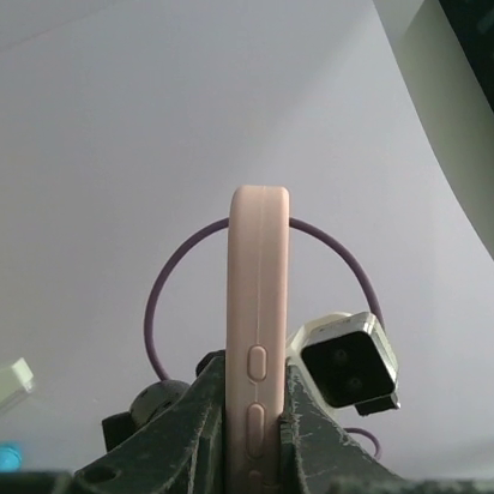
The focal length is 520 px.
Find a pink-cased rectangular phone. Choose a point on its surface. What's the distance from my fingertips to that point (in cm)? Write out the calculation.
Where the fingertips would meet: pixel (255, 370), depth ≈ 14.8 cm
Pink-cased rectangular phone: pixel (259, 208), depth ≈ 10.6 cm
Ahead = object depth - fingertip depth = 10.6 - 14.8 = -4.2 cm
Right of the fingertips ≈ 0.3 cm
Down from the fingertips ≈ -4.0 cm
Total distance = sqrt(ahead^2 + right^2 + down^2) = sqrt((-4.2)^2 + 0.3^2 + (-4.0)^2) = 5.8 cm
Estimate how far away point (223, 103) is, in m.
0.879
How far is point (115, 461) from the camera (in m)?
0.078
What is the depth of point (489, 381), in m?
0.910
